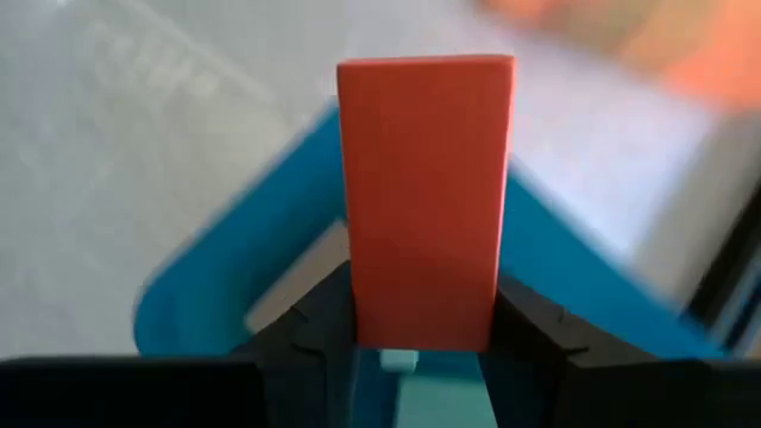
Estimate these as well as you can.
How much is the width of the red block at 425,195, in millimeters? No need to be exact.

I'd estimate 30 millimeters.

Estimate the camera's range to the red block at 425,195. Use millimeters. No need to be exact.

It's about 73 millimeters away.

